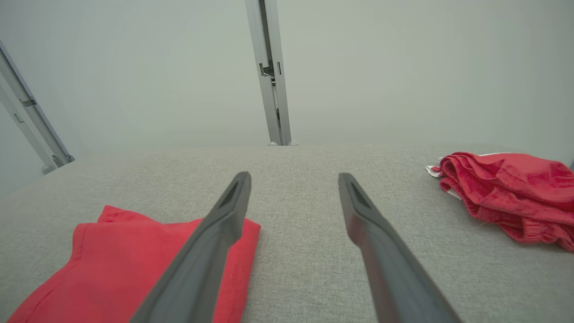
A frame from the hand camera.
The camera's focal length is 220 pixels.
Comparing the point at <464, 107> and the point at <213, 167>, the smaller distance from the camera belongs to the point at <213, 167>.
Between the point at <403, 56> and the point at <399, 247>, the nearer to the camera turns out to be the point at <399, 247>.
Of the two, the point at <506, 256> and the point at <260, 12>, the farther is the point at <260, 12>.
The z-distance from the camera to the point at <140, 71> is 0.72 m.
Going straight from the point at <140, 71> to the point at <464, 107> covers 1.02 m.
The distance of the point at <506, 256> from the point at <399, 247> is about 0.23 m.
